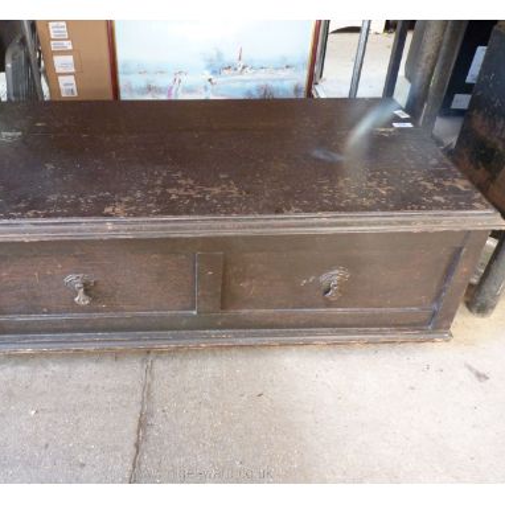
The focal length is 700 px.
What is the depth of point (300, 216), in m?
1.22
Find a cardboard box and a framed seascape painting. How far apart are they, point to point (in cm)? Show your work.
Cardboard box: at (77, 60), depth ≈ 178.1 cm
Framed seascape painting: at (212, 58), depth ≈ 179.1 cm
Difference in the image plane ≈ 34.5 cm
Depth difference = 179.1 - 178.1 = 1.0 cm
Total distance = sqrt(difference in the image plane^2 + depth difference^2) = sqrt(34.5^2 + 1.0^2) = 34.5 cm
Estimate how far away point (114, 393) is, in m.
1.37
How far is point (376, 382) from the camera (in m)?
1.39
